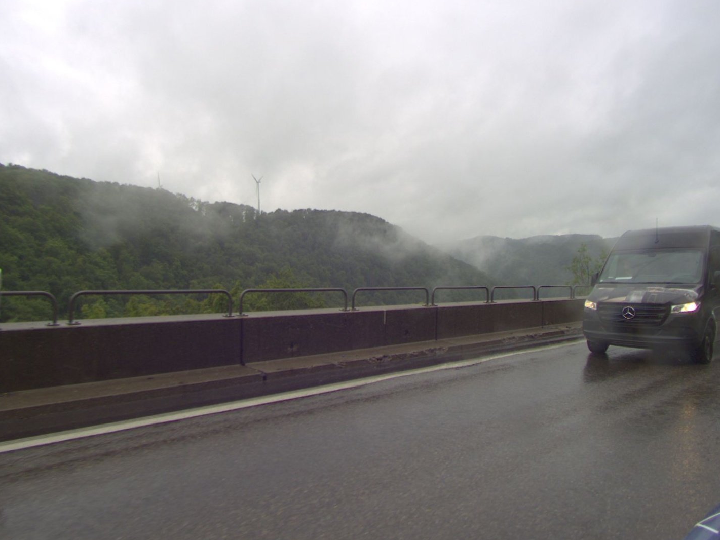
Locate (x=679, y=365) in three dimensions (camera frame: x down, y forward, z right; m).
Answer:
(1.56, 9.09, 5.36)

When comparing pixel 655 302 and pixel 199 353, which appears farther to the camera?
pixel 655 302

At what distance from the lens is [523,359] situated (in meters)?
9.55

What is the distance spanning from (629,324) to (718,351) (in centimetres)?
138

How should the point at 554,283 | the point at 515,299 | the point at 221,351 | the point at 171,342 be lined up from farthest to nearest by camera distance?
the point at 554,283, the point at 515,299, the point at 221,351, the point at 171,342

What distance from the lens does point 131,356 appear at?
6.30 meters

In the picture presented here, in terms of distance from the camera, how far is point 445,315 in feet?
37.1

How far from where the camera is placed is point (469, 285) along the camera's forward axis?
40.5ft

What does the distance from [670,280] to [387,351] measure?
210 inches

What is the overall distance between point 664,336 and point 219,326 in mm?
7705

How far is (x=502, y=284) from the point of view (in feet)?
44.0

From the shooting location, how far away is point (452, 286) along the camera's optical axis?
11771mm

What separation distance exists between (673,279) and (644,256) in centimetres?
202

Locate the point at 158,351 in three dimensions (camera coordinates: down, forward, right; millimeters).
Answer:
(1074, 6607, -2748)

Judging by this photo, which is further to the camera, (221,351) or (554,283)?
(554,283)

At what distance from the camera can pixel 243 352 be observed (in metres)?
7.52

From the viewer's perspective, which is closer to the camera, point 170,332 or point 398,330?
point 170,332

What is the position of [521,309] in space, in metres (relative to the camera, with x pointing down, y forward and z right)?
(1.01, 13.75, 4.22)

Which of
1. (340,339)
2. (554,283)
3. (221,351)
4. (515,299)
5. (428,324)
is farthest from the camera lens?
(554,283)

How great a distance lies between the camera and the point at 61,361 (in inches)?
225

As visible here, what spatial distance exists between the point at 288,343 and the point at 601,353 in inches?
235

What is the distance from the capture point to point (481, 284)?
41.9ft

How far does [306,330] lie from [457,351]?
3409mm
